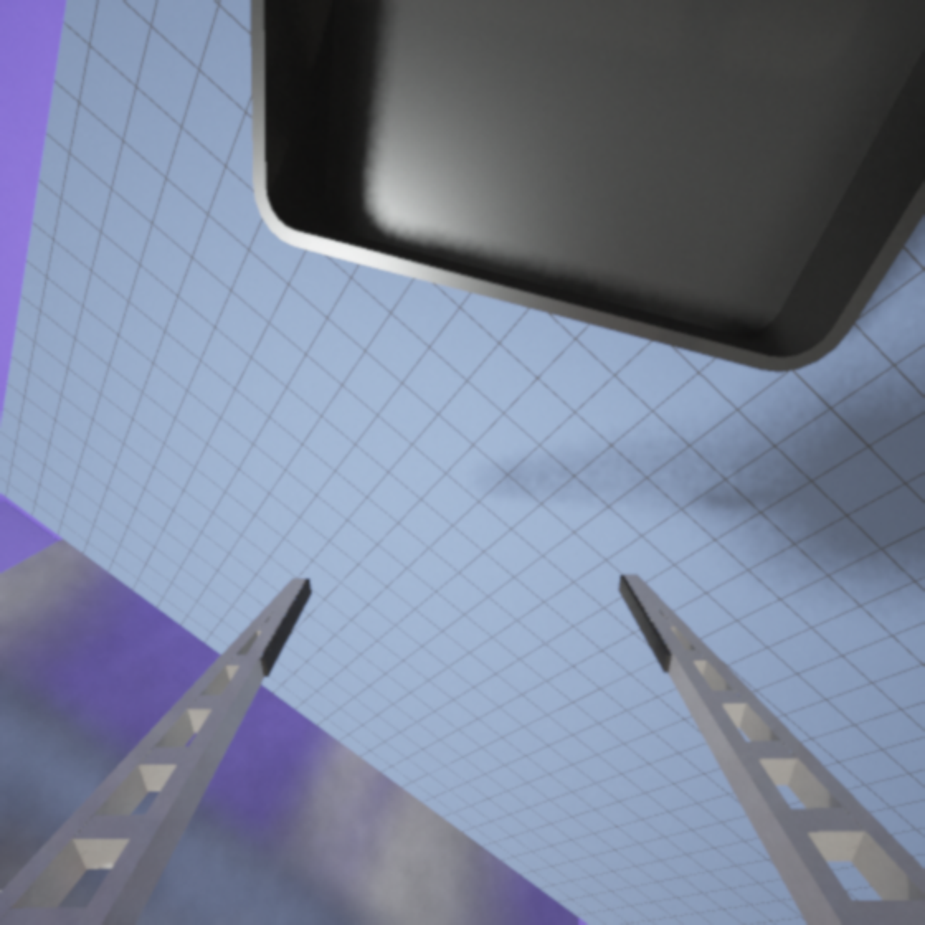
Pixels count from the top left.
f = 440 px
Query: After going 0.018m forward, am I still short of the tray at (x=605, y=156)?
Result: yes
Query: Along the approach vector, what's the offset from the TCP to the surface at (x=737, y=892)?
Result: 0.055m
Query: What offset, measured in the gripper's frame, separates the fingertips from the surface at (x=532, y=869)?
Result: right 0.051m, down 0.311m and forward 0.091m
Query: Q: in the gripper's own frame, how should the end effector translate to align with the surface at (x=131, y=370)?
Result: left 0.160m and up 0.051m
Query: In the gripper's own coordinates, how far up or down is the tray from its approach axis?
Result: up 0.121m
